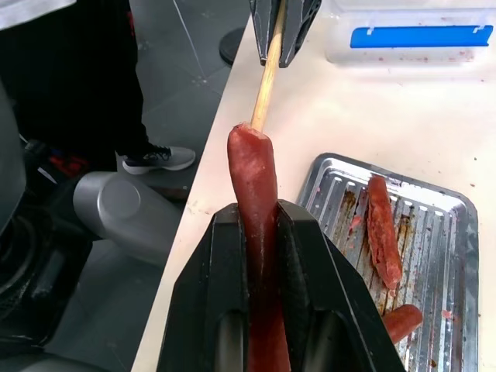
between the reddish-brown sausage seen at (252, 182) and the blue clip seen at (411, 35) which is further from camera the blue clip
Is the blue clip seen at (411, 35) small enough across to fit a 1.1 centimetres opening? no
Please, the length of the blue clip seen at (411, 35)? 15.2 centimetres
